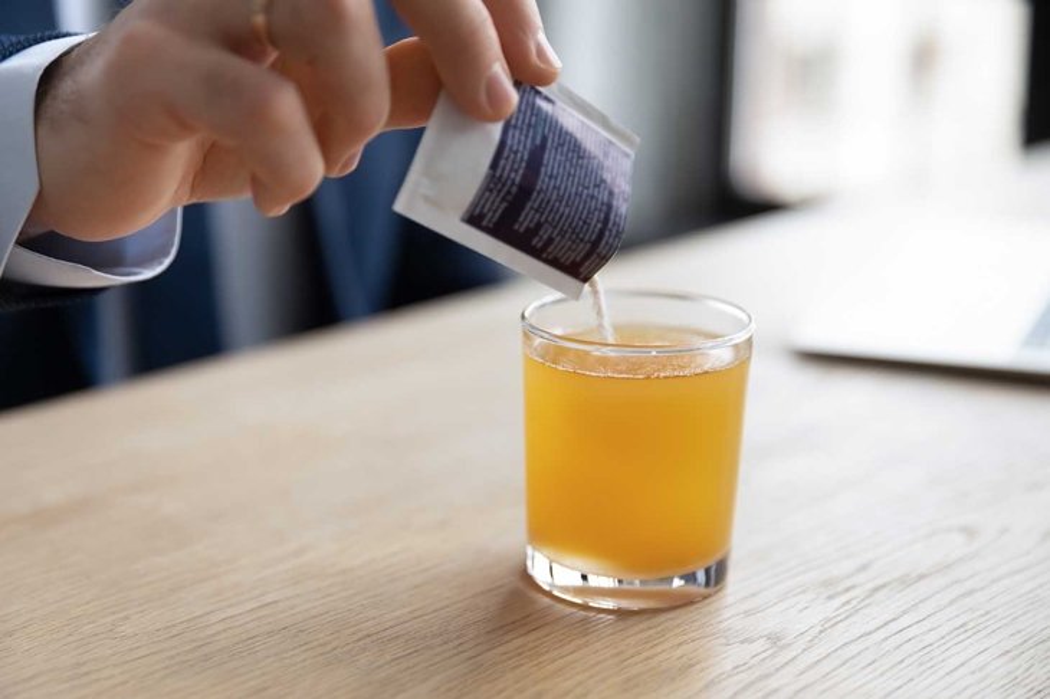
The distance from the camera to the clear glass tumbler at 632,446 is 0.637 m.
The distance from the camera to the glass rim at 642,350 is 0.626 m.
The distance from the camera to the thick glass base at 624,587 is 0.649 m.
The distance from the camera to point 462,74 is 0.583 m.
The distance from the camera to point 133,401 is 0.846 m.
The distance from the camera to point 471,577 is 0.672 m.
